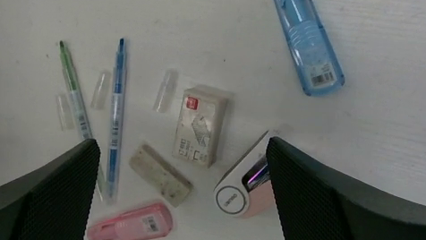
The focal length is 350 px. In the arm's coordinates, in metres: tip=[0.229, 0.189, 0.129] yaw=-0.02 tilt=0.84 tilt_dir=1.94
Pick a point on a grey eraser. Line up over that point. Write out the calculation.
Grey eraser: pixel (160, 175)
Going straight down, the gripper lands at: (248, 103)
Offset right in the picture ~ -0.067 m
Offset up in the picture ~ -0.060 m
Picture right, in the arm's axes = (cos(yaw), sin(yaw)) = (cos(-0.02), sin(-0.02)) = (1.000, -0.020)
Picture up, in the arm's axes = (-sin(yaw), cos(yaw)) = (0.020, 1.000)
Move = offset right * picture right + offset up * picture up = -0.067 * (1.000, -0.020) + (-0.060) * (0.020, 1.000) = (-0.068, -0.059) m
Goal = tip + move = (0.229, 0.189) + (-0.068, -0.059) = (0.161, 0.130) m
Distance to move = sqrt((-0.068)**2 + (-0.059)**2) = 0.090 m
Lined up before moving (within 0.02 m)? 0.090 >= 0.02, so no
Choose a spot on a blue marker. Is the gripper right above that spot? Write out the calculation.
Blue marker: pixel (306, 32)
Going straight down, the gripper lands at: (248, 103)
Offset right in the picture ~ 0.040 m
Offset up in the picture ~ 0.050 m
Picture right, in the arm's axes = (cos(yaw), sin(yaw)) = (cos(-0.02), sin(-0.02)) = (1.000, -0.020)
Picture up, in the arm's axes = (-sin(yaw), cos(yaw)) = (0.020, 1.000)
Move = offset right * picture right + offset up * picture up = 0.040 * (1.000, -0.020) + 0.050 * (0.020, 1.000) = (0.041, 0.049) m
Goal = tip + move = (0.229, 0.189) + (0.041, 0.049) = (0.270, 0.238) m
Distance to move = sqrt(0.041**2 + 0.049**2) = 0.064 m
Lined up (within 0.02 m)? 0.064 >= 0.02, so no
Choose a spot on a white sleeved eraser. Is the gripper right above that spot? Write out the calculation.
White sleeved eraser: pixel (200, 126)
Going straight down, the gripper lands at: (248, 103)
Offset right in the picture ~ -0.031 m
Offset up in the picture ~ -0.017 m
Picture right, in the arm's axes = (cos(yaw), sin(yaw)) = (cos(-0.02), sin(-0.02)) = (1.000, -0.020)
Picture up, in the arm's axes = (-sin(yaw), cos(yaw)) = (0.020, 1.000)
Move = offset right * picture right + offset up * picture up = -0.031 * (1.000, -0.020) + (-0.017) * (0.020, 1.000) = (-0.031, -0.016) m
Goal = tip + move = (0.229, 0.189) + (-0.031, -0.016) = (0.198, 0.173) m
Distance to move = sqrt((-0.031)**2 + (-0.016)**2) = 0.035 m
Lined up (within 0.02 m)? 0.035 >= 0.02, so no
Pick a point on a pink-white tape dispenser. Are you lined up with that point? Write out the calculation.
Pink-white tape dispenser: pixel (243, 187)
Going straight down, the gripper lands at: (248, 103)
Offset right in the picture ~ 0.004 m
Offset up in the picture ~ -0.055 m
Picture right, in the arm's axes = (cos(yaw), sin(yaw)) = (cos(-0.02), sin(-0.02)) = (1.000, -0.020)
Picture up, in the arm's axes = (-sin(yaw), cos(yaw)) = (0.020, 1.000)
Move = offset right * picture right + offset up * picture up = 0.004 * (1.000, -0.020) + (-0.055) * (0.020, 1.000) = (0.003, -0.055) m
Goal = tip + move = (0.229, 0.189) + (0.003, -0.055) = (0.232, 0.134) m
Distance to move = sqrt(0.003**2 + (-0.055)**2) = 0.055 m
Lined up (within 0.02 m)? 0.055 >= 0.02, so no
